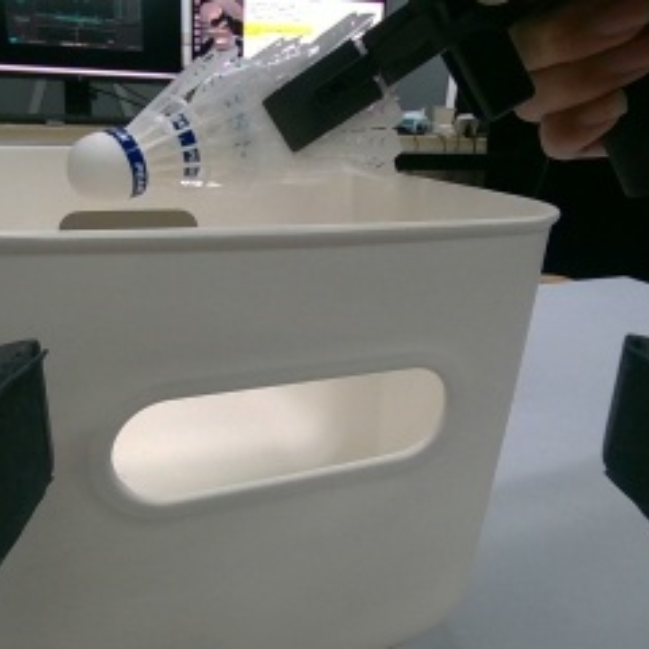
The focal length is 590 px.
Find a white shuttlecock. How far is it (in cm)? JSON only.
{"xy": [204, 141], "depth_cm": 22.2}
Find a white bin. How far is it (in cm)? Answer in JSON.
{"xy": [282, 342], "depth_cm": 13.0}
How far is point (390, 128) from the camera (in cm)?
23.7
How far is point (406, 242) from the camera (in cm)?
13.2
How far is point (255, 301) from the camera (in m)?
0.124
